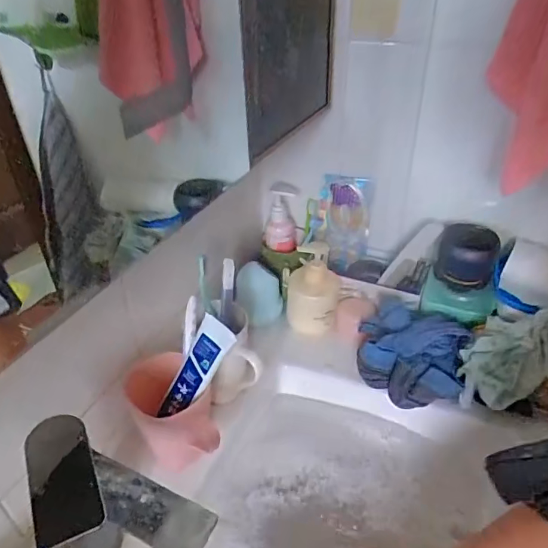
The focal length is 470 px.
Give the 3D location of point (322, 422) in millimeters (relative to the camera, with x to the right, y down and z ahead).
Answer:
(65, 201, 636)

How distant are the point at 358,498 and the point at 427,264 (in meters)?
0.325

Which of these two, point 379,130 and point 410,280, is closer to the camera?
point 410,280

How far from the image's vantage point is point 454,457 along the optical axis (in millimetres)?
583

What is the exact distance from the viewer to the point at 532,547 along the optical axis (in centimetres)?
37.5

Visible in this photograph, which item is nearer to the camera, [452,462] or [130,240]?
[452,462]

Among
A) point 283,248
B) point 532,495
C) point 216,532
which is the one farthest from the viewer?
point 283,248

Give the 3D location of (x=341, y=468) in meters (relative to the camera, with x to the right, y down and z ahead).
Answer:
(0.085, 0.244, 0.588)

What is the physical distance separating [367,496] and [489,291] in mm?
309

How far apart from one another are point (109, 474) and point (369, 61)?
616 millimetres

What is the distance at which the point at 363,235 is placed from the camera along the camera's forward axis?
2.462 ft

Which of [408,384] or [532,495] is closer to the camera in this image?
[532,495]

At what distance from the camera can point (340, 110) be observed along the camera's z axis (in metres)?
0.821

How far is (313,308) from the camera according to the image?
672mm

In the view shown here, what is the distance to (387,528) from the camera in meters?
0.527

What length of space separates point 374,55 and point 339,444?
533mm

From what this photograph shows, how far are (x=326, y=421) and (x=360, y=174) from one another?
617mm

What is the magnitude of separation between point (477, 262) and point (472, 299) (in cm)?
5.5

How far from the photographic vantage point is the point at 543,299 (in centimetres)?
62.0

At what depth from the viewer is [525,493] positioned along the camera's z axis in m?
0.352

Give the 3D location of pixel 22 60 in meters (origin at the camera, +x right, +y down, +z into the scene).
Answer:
(-0.446, -0.378, 0.830)

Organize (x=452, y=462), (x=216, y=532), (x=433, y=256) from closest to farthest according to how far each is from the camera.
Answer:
(x=216, y=532), (x=452, y=462), (x=433, y=256)

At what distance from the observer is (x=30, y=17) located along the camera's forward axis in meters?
0.680
